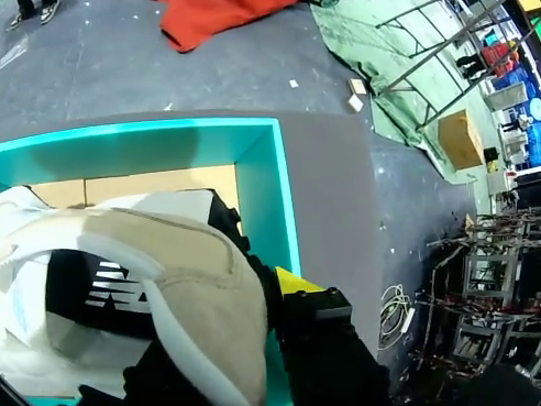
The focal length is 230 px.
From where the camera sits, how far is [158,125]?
0.157m

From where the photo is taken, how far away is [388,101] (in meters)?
1.600

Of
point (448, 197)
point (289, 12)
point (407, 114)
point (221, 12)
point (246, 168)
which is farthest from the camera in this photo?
point (448, 197)

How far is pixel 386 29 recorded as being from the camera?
6.121 ft

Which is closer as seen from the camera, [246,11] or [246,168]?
[246,168]

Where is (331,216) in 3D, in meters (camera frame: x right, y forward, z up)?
(0.102, 0.382, -0.023)

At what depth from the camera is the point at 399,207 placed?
1588 millimetres

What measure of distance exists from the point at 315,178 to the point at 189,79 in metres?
1.048

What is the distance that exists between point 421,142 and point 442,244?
3.363ft

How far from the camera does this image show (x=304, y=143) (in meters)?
0.370

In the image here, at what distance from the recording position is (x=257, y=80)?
1.209 meters

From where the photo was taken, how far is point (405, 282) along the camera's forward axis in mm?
1584

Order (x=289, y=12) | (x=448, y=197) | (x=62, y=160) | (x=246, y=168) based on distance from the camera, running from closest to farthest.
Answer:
(x=62, y=160) < (x=246, y=168) < (x=289, y=12) < (x=448, y=197)

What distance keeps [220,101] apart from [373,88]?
1172 millimetres

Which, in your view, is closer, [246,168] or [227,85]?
[246,168]

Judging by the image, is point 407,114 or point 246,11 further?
point 407,114

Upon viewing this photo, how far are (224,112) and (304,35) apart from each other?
5.052ft

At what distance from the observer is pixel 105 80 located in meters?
0.880

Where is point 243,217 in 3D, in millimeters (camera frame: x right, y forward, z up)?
(-35, 301, -19)

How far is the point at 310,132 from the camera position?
0.377 m

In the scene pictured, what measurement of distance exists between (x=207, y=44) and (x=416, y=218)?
1.992 metres

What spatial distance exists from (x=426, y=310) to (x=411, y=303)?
0.354 metres

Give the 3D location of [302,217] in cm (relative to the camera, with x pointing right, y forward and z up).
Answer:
(5.1, 36.2, -2.2)
